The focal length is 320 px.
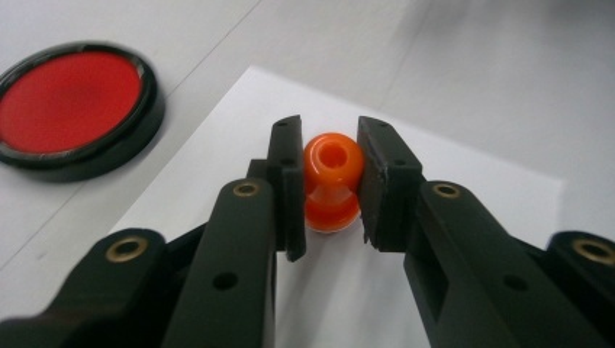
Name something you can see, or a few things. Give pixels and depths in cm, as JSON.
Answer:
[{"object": "little orange stamp", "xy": [332, 180], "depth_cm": 9.0}, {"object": "white paper", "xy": [499, 195], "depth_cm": 12.4}]

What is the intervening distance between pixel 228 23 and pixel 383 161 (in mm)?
140

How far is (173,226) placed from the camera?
11.5cm

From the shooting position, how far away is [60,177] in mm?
118

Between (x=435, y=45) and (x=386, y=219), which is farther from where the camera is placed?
(x=435, y=45)

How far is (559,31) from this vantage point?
0.577 feet

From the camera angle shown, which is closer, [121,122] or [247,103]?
[121,122]

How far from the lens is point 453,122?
0.466ft

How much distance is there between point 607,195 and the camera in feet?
0.411

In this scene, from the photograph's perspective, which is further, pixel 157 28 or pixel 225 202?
pixel 157 28

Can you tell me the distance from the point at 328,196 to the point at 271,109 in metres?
0.064

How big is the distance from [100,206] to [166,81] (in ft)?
0.218

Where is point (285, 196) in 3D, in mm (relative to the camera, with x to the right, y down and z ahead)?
(-5, 5, 75)

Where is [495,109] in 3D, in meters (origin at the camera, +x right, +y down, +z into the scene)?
(0.088, -0.030, 0.146)

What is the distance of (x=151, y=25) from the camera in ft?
0.565

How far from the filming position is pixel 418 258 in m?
0.076

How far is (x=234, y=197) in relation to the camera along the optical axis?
0.069 meters

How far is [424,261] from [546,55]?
15.9 cm
